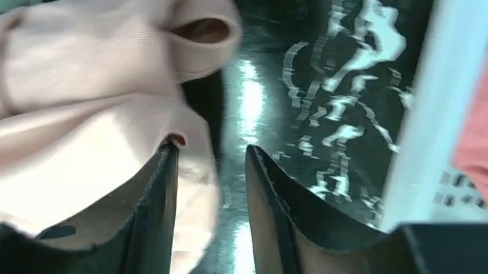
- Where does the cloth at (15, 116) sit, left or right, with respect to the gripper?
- Left
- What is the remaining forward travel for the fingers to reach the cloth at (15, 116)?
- Roughly 44 mm
